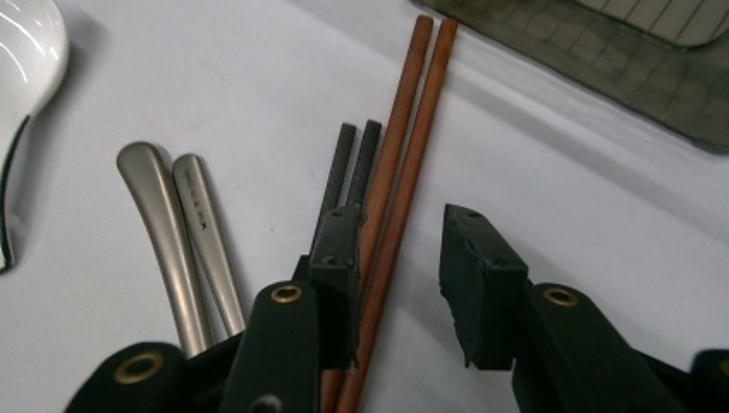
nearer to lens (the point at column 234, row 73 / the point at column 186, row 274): the point at column 186, row 274
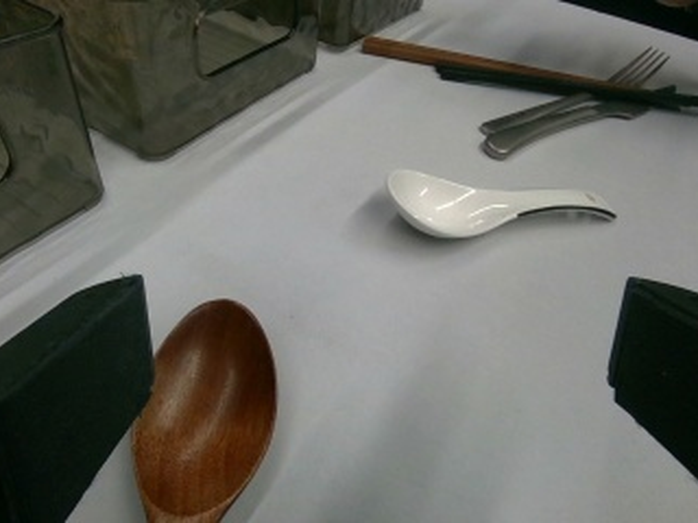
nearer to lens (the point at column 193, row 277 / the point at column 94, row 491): the point at column 94, row 491
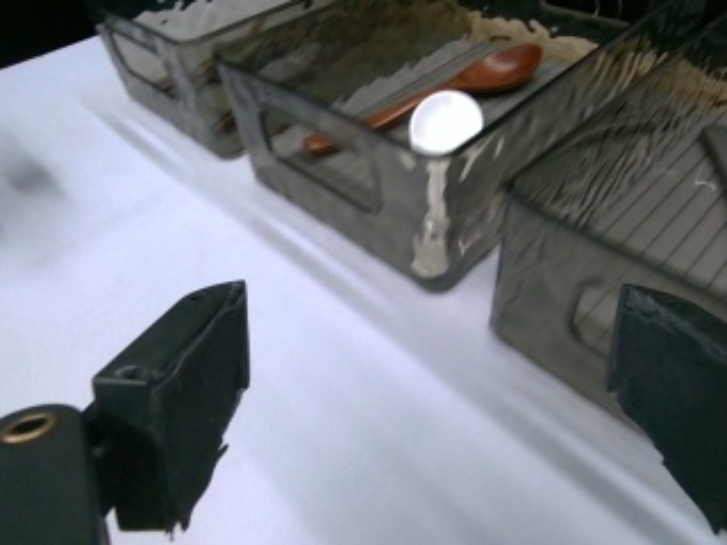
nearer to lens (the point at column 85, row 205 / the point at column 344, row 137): the point at column 344, row 137
